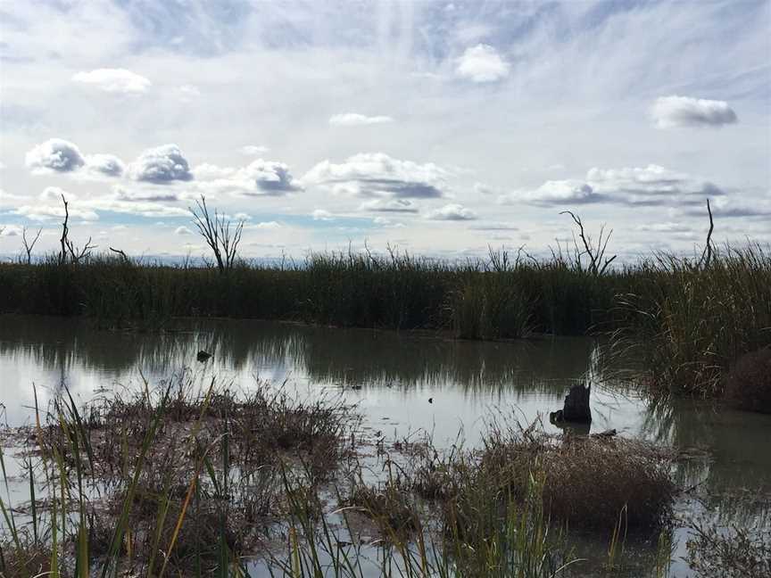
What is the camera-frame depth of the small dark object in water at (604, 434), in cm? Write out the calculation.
Edge pixels: (590, 436), (617, 431)
Physical span across the view ≈ 21.0 cm
Span in pixels = sqrt((617 - 590)^2 + (436 - 431)^2) = 27 px
Focal length ≈ 810 px
Distance from the camera = focal length * physical span / span in pixels = 810 * 21.0 / 27 = 630.0 cm
